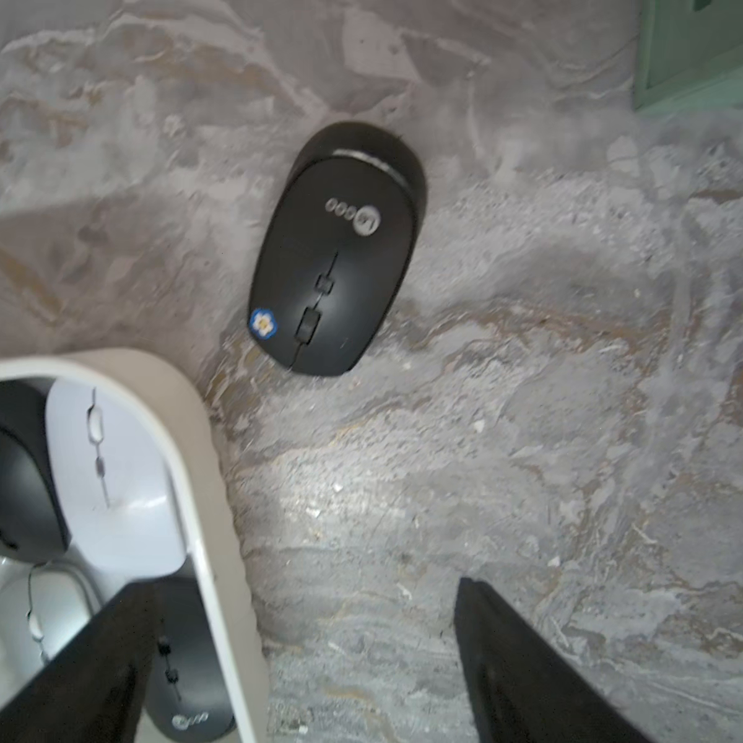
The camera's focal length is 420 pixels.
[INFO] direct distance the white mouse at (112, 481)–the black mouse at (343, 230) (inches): 5.8
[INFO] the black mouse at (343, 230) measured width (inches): 2.2
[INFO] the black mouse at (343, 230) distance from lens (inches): 6.2
